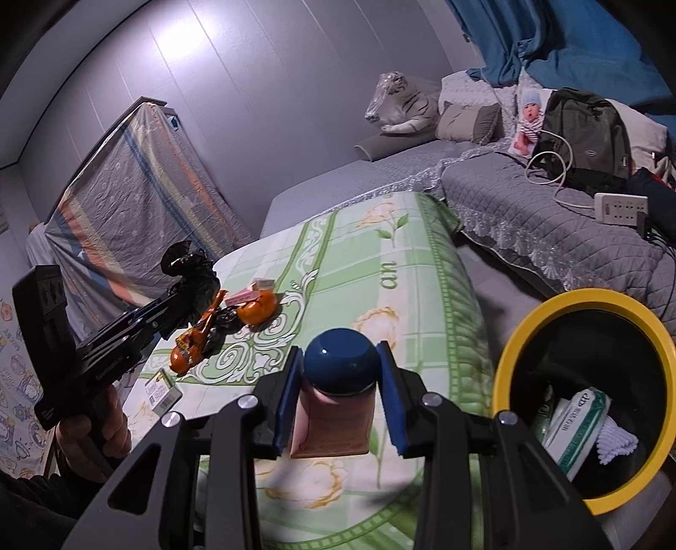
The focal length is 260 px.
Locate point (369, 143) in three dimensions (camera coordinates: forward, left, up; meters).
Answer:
(1.685, -0.229, 1.056)

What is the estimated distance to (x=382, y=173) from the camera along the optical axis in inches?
51.84

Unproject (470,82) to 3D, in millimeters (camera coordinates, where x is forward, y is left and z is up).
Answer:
(1166, -888, 1378)

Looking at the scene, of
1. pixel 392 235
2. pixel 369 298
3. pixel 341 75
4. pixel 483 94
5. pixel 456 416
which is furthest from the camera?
pixel 341 75

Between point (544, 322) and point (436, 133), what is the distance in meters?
1.812

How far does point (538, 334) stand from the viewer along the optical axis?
0.243m

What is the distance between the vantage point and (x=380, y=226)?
0.508m

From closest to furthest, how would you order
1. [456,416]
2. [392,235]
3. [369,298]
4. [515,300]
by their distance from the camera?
1. [456,416]
2. [369,298]
3. [392,235]
4. [515,300]

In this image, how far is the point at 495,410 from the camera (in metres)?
0.199

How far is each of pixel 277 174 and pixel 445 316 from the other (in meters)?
1.957

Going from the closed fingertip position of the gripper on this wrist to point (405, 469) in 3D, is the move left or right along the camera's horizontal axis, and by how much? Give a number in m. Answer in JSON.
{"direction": "right", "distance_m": 0.055}

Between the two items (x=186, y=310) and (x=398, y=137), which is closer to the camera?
(x=186, y=310)

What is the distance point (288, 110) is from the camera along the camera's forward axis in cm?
162.7

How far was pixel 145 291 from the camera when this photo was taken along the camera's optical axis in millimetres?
1560

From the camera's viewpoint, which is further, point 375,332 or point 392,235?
point 392,235

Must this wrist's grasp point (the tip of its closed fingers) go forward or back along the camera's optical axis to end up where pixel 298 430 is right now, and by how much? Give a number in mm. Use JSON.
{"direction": "back", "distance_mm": 19}

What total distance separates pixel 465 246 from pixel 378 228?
95.2 cm

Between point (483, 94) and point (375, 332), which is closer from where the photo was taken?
point (375, 332)

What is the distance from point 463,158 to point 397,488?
1.319m

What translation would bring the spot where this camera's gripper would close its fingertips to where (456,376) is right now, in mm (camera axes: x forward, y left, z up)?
(100, -116, -52)

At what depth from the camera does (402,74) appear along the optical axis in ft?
4.389

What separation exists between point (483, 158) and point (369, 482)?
1278mm

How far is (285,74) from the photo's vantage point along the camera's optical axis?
1454 millimetres

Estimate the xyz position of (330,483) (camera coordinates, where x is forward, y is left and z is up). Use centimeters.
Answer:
(18.2, 0.7, -17.2)

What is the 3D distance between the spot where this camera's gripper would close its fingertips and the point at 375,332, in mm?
185

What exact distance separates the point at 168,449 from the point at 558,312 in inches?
14.70

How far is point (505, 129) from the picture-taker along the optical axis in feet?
3.444
